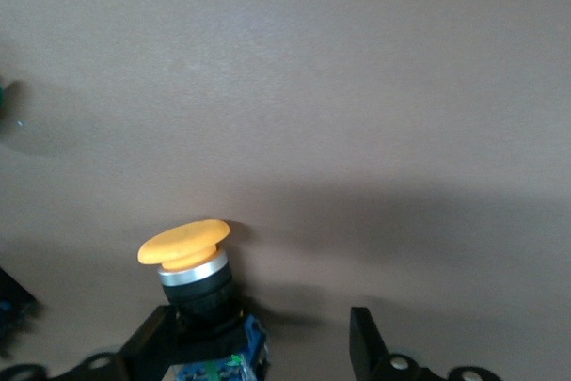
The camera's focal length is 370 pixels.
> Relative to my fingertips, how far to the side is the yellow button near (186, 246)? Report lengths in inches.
Left by 1.2 in.
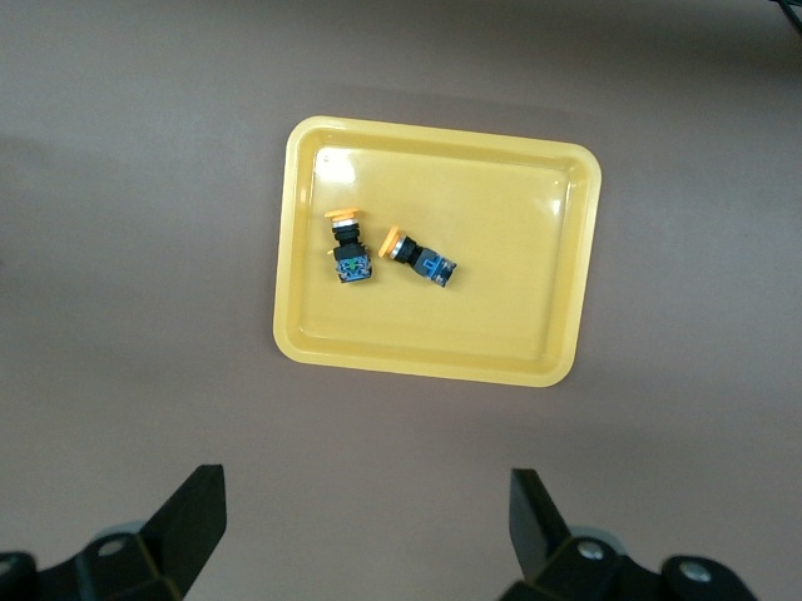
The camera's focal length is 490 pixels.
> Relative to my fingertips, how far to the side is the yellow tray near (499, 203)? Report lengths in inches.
Right by 4.8 in.
